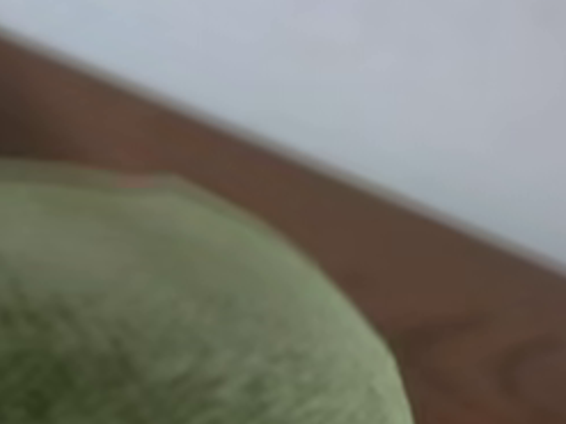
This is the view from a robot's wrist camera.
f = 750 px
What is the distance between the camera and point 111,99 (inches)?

That's 15 in.

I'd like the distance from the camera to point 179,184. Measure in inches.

Maybe 15 in.

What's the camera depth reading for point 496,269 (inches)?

Looks like 21 in.

